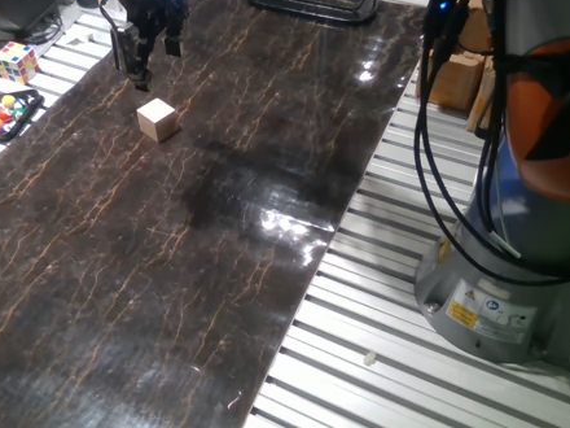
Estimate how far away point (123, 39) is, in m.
0.725
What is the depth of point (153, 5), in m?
0.723
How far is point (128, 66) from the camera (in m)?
0.749
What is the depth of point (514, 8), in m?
0.477
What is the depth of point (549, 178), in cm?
49.8
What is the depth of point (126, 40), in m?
0.724
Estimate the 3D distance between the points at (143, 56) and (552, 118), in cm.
48.7
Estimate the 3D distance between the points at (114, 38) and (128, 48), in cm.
2.1
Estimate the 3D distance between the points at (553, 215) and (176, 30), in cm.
53.7
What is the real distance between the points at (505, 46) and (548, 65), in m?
0.041
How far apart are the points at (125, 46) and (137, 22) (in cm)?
3.5
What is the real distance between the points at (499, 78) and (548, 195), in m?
0.108
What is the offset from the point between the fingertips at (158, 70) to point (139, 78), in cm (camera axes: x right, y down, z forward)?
-1.9, 2.1, -5.2
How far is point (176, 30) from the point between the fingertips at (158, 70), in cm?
6.1
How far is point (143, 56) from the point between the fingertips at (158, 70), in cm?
7.1
